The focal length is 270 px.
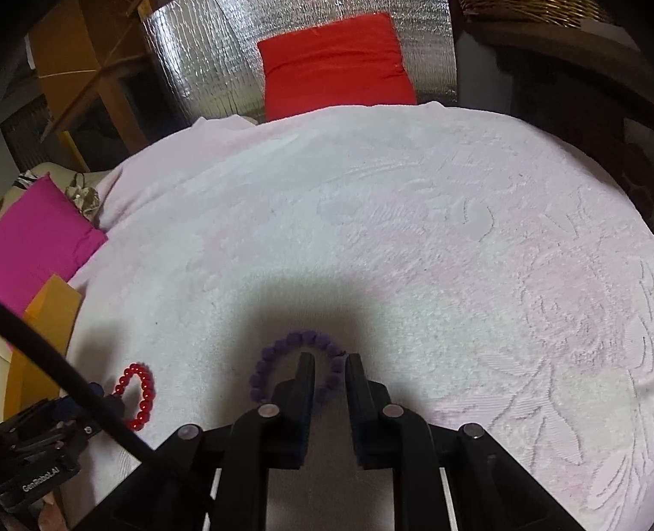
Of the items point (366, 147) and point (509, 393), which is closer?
point (509, 393)

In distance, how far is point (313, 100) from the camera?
0.578 metres

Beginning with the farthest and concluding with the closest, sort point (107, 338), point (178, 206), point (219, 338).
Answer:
point (178, 206) → point (107, 338) → point (219, 338)

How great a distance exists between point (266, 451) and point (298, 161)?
34.8 centimetres

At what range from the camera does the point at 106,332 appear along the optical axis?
218mm

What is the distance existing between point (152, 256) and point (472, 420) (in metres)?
0.363

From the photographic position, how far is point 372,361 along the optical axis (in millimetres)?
141

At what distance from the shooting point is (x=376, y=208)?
0.233 meters

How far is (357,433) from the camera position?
70mm

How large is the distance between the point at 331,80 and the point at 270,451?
73.7cm

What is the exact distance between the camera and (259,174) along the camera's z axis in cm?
34.9

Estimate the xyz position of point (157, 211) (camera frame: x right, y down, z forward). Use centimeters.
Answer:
(-29.7, -10.4, 39.2)

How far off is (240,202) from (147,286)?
148 mm

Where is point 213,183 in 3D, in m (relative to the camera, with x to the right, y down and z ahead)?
(-0.180, -0.134, 0.382)

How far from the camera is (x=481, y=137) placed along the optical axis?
0.319 meters

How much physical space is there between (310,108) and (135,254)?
521 millimetres

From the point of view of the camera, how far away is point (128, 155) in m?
0.714

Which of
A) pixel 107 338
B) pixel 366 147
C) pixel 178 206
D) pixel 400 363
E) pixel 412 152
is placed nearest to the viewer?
pixel 400 363

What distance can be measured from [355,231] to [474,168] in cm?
17.6

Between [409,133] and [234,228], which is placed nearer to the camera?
[234,228]

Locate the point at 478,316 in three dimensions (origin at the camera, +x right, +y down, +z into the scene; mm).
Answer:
(95, 30, 144)

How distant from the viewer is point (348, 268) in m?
0.191

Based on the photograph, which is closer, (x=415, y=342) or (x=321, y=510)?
(x=321, y=510)
